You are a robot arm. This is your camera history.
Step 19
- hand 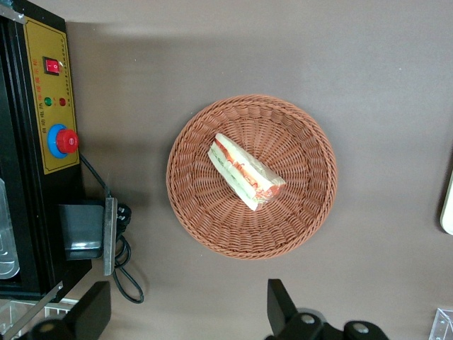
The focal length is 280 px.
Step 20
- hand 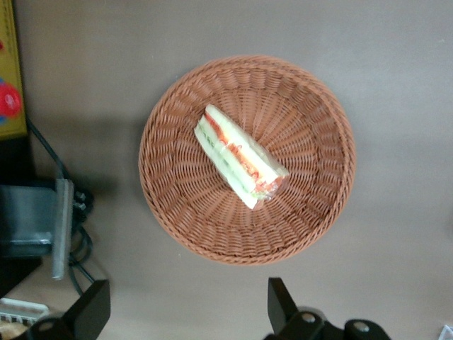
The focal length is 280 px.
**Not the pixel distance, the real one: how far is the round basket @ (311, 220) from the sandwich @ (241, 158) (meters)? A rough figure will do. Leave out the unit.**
0.17

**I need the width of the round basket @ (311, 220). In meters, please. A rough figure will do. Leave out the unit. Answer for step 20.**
0.29

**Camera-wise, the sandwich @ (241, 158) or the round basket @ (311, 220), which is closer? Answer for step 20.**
sandwich

